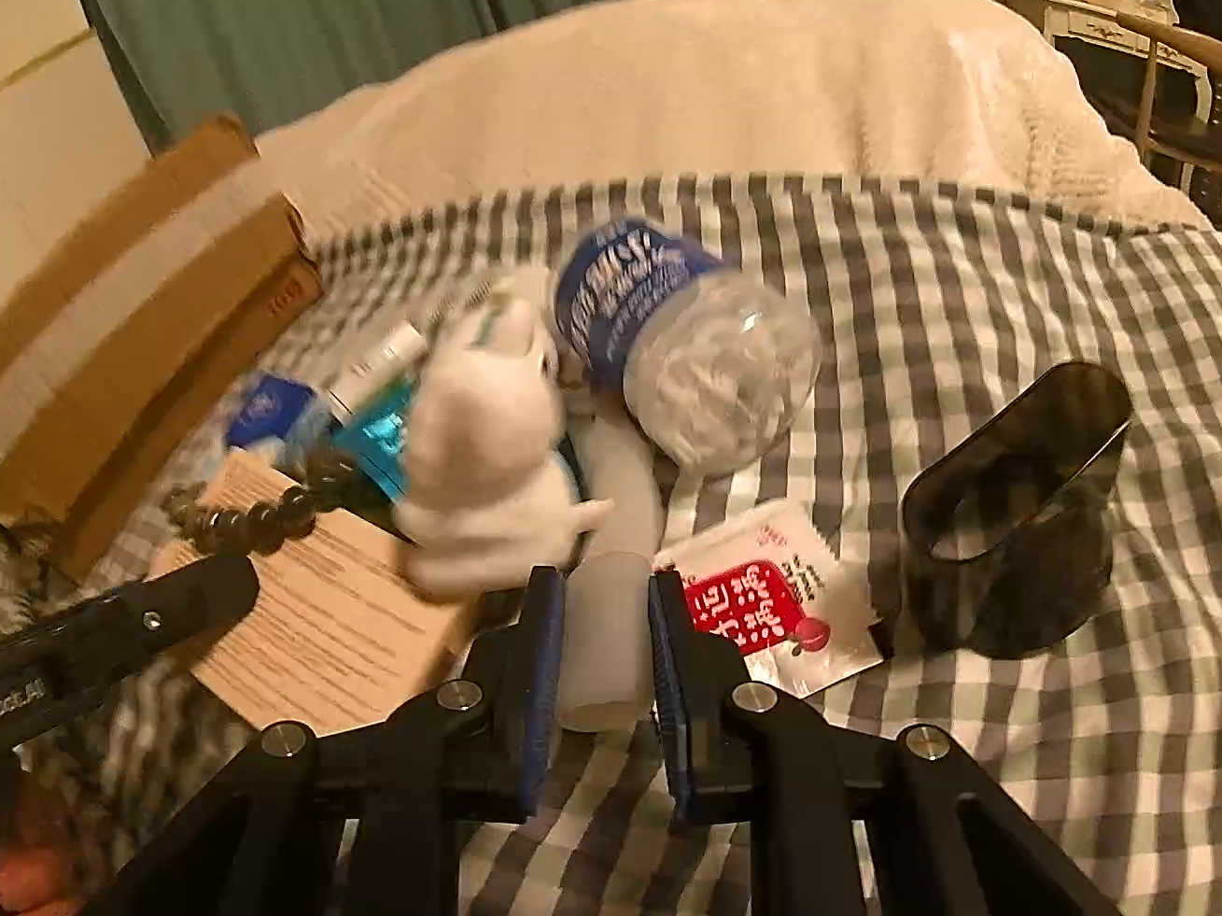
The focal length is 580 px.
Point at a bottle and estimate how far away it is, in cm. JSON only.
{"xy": [710, 360], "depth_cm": 16.0}
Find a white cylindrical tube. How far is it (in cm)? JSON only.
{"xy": [607, 638], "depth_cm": 10.8}
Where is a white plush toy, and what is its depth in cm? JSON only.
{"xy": [488, 508], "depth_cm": 13.9}
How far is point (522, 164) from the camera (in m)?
0.335
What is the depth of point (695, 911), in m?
0.096
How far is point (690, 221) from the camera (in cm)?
25.7
